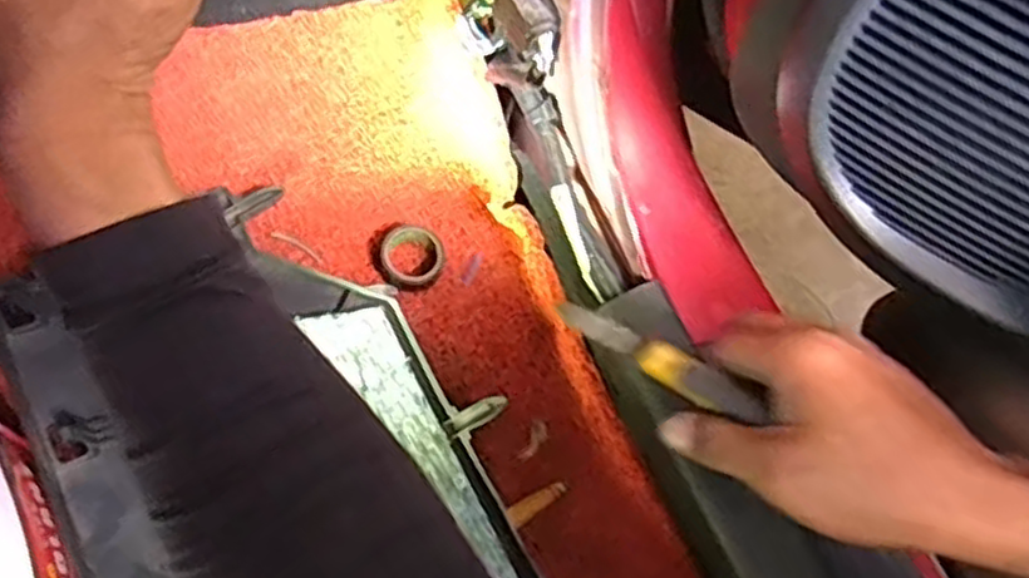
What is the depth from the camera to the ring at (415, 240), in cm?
60.6
